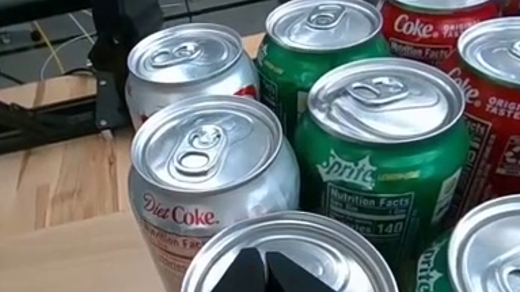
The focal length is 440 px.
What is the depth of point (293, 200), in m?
0.152
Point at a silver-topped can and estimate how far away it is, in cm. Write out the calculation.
Position in the image: (215, 166)
Opposite edges: (137, 221), (289, 149)
Apparent span = sqrt((289 - 137)^2 + (221 - 149)^2) = 168 px
Physical span ≈ 6.0 cm
Depth = focal length * physical span / apparent span = 440 * 6.0 / 168 = 15.7 cm
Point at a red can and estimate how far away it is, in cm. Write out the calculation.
Position in the image: (437, 0)
Opposite edges: (383, 14), (497, 14)
Apparent span = 497 - 383 = 114 px
Physical span ≈ 5.2 cm
Depth = focal length * physical span / apparent span = 440 * 5.2 / 114 = 20.1 cm
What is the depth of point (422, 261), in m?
0.123
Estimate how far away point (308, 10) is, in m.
0.217
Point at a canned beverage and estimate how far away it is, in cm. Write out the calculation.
Position in the image: (188, 61)
Opposite edges: (127, 84), (245, 54)
Apparent span = sqrt((245 - 127)^2 + (84 - 54)^2) = 122 px
Physical span ≈ 5.6 cm
Depth = focal length * physical span / apparent span = 440 * 5.6 / 122 = 20.2 cm
